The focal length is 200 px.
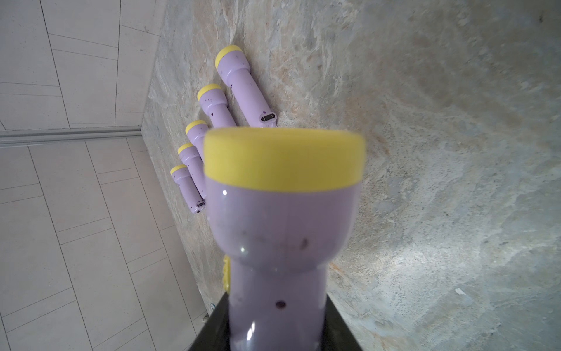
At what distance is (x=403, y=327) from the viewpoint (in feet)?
0.754

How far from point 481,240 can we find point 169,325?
0.855 m

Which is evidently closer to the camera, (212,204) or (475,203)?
(212,204)

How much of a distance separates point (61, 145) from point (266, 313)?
0.955 metres

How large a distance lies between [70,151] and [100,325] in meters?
0.542

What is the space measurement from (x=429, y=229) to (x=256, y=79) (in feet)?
0.944

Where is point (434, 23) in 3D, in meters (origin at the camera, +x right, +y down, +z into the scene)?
(0.131, -0.122, 0.158)

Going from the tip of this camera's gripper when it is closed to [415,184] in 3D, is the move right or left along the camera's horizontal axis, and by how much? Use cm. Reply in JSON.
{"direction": "right", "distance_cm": 14.0}

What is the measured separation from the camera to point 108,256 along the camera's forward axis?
0.654 m

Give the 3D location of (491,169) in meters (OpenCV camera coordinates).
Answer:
(0.174, -0.013, 0.155)

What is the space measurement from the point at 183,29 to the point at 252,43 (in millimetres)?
222

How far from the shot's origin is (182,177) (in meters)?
0.505

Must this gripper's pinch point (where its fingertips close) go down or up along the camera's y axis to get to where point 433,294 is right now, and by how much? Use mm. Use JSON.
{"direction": "down", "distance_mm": 53}

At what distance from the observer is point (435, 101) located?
16.9 centimetres

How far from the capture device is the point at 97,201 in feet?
2.241

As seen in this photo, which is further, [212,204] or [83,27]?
[83,27]

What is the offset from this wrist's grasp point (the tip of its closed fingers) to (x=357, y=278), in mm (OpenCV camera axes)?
(113, 62, 163)

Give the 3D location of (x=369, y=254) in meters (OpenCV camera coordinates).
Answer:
(0.120, 0.078, 0.241)

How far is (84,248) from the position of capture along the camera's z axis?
2.056 ft

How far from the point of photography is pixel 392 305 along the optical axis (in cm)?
23.4

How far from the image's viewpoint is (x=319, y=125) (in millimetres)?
249

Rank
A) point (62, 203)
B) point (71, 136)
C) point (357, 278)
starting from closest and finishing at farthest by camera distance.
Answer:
point (357, 278) < point (62, 203) < point (71, 136)

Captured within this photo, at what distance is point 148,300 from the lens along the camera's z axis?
2.228 ft

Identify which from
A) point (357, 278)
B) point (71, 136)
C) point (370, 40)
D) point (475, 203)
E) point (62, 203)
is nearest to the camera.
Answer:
point (475, 203)

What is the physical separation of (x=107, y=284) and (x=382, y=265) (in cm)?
79.8

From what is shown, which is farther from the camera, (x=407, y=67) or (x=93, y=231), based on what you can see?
(x=93, y=231)

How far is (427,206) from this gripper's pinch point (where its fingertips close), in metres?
0.180
